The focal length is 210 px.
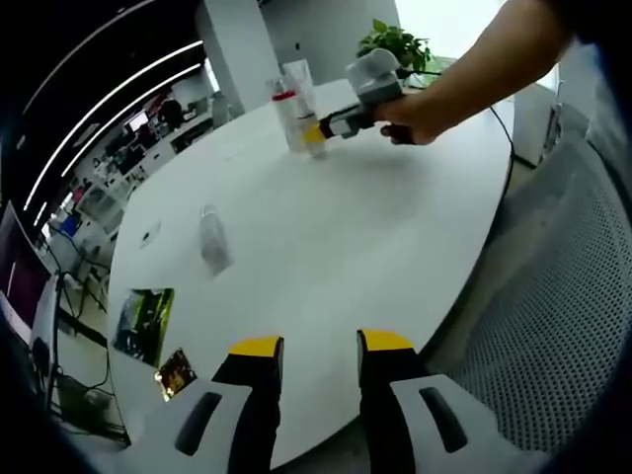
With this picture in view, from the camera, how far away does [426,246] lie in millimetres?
198

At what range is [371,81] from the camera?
0.689 ft

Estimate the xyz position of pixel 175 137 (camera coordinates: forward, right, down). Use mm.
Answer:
(1740, -1614, -1110)

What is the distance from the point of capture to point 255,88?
2186 millimetres

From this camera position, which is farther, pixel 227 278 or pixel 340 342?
pixel 227 278

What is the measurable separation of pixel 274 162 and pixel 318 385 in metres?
0.390

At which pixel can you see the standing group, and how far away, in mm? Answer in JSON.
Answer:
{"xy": [294, 108], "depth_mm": 326}

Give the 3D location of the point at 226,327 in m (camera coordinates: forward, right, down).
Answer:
(0.188, -0.096, 0.094)

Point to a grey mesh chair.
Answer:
[554, 296]

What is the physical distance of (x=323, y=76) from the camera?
246.8 cm

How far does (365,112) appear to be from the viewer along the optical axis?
0.802 feet

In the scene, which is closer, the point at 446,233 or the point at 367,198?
the point at 446,233

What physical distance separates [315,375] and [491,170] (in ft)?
1.265

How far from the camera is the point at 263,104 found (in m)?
2.380

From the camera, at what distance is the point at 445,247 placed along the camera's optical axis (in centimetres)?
19.1

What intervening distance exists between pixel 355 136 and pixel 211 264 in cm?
36.5

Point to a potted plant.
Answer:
[400,44]

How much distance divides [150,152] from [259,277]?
250.1 cm

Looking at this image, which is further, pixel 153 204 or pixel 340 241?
pixel 153 204

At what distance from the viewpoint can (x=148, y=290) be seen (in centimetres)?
24.4

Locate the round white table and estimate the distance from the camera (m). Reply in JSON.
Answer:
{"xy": [376, 227], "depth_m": 0.230}
